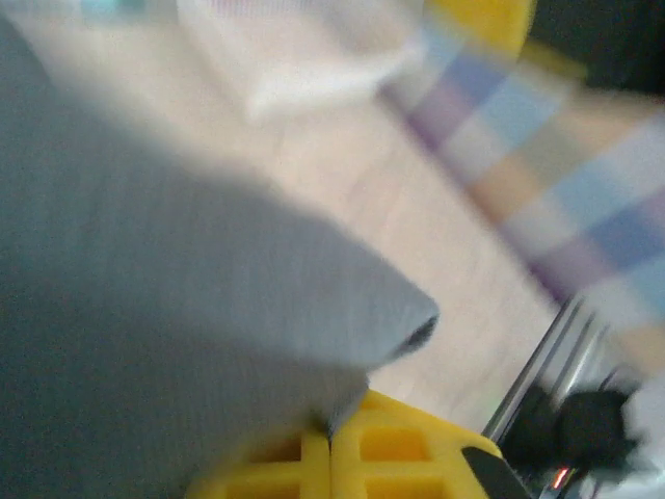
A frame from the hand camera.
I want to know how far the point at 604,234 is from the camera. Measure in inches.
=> roughly 24.7 inches
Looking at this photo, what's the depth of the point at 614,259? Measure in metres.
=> roughly 0.632 metres
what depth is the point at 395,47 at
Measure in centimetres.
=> roughly 67.8 centimetres
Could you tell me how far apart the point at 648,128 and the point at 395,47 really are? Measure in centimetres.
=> roughly 38.7 centimetres
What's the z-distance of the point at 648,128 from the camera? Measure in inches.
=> roughly 21.2 inches
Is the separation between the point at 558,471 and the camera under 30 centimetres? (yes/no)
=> no
